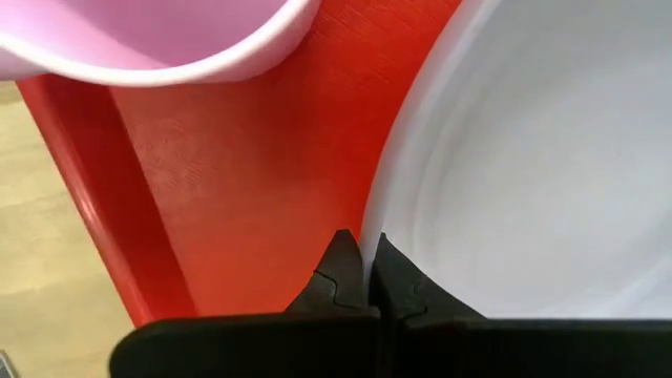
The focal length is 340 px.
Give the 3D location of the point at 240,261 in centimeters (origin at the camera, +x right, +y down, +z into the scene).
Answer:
(-5.1, 3.7, 17.7)

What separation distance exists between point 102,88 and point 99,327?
12.8cm

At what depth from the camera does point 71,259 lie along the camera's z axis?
17.0cm

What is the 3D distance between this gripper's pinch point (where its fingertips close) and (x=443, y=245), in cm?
4.6

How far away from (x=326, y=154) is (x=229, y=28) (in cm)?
6.8

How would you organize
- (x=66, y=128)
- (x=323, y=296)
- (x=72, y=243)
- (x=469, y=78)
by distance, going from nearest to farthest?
(x=323, y=296) < (x=469, y=78) < (x=66, y=128) < (x=72, y=243)

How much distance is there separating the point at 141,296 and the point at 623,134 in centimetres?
22.2

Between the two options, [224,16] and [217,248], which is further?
[217,248]

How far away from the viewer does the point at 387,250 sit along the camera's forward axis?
0.298 ft

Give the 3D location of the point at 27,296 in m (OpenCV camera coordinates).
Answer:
(-0.163, 0.055, 0.176)

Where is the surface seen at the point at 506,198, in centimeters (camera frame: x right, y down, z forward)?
(7.1, 0.3, 14.3)

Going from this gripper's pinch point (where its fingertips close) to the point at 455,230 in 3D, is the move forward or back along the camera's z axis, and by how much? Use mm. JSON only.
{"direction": "forward", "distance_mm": 31}

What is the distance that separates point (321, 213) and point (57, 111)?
11.7 centimetres

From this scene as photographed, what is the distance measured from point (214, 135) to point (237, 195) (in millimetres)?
30

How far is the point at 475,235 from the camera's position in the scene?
0.15m

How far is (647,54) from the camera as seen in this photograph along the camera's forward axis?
12.3 centimetres

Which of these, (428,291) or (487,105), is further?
(487,105)

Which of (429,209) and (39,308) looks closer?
(429,209)

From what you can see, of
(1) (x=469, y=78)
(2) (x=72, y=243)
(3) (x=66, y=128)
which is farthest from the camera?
(2) (x=72, y=243)

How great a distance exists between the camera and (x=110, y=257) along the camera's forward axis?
0.15 m

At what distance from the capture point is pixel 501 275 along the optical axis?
0.16m

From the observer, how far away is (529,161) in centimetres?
13.8

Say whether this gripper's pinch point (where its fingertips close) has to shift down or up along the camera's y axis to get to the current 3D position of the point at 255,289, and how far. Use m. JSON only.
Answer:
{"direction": "down", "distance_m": 0.034}

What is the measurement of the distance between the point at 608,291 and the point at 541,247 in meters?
0.04

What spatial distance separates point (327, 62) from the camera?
0.15 m

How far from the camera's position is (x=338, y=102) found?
0.16 metres

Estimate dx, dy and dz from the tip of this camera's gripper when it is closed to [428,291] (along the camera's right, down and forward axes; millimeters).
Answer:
(8, 1, -42)
